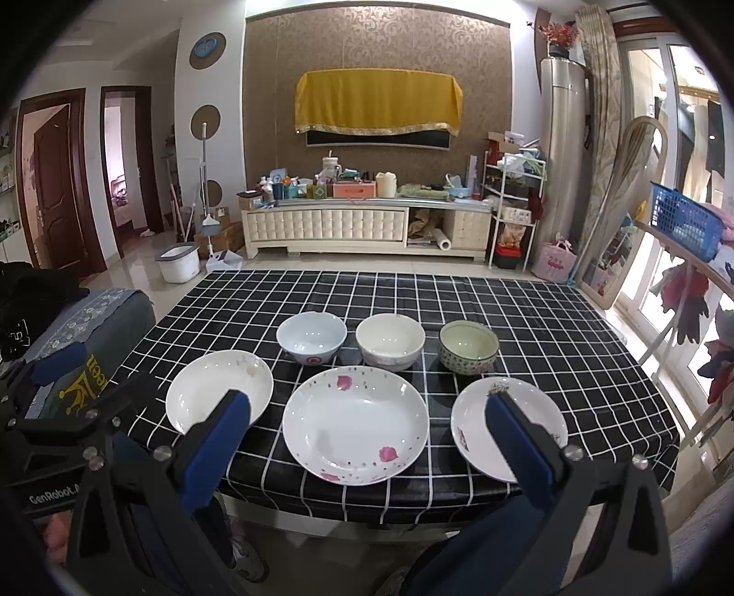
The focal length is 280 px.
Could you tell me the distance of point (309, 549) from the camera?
1.511 ft

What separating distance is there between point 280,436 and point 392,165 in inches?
74.82

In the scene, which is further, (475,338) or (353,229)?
(353,229)

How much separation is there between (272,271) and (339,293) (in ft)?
0.745

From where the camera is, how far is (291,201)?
1.636m

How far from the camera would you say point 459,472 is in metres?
0.282

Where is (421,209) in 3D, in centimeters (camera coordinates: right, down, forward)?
(38.0, -71.9, 186.3)

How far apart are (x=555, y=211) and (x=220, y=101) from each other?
2.568m

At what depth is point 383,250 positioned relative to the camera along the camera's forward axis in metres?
1.814

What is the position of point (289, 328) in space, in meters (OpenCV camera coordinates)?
(-0.130, 0.029, 0.450)

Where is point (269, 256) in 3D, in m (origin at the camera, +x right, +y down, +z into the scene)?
(-0.699, -0.390, 1.873)

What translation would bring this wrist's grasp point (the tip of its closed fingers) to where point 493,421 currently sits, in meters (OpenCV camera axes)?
(0.051, 0.009, -0.028)

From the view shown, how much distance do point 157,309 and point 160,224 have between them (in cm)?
227.1

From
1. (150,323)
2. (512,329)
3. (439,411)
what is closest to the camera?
(439,411)

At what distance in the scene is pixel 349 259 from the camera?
71.97 inches

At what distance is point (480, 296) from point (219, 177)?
2130 mm

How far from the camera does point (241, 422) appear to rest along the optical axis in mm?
98

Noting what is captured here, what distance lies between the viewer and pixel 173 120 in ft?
6.881

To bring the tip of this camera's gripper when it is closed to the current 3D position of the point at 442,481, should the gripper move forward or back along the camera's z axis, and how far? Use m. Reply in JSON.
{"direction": "forward", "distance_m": 0.145}

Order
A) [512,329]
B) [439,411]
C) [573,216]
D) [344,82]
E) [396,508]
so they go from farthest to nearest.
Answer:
[573,216] > [344,82] > [512,329] > [439,411] > [396,508]

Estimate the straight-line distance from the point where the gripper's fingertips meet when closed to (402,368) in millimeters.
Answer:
282

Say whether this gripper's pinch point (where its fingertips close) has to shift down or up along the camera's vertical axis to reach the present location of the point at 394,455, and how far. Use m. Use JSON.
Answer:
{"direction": "down", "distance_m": 0.134}

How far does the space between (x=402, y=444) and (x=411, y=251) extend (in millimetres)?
1614

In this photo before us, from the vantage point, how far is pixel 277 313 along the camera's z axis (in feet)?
1.852

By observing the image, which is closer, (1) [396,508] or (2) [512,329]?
(1) [396,508]

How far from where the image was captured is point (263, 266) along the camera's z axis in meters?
1.749

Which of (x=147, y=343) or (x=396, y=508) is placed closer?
(x=396, y=508)
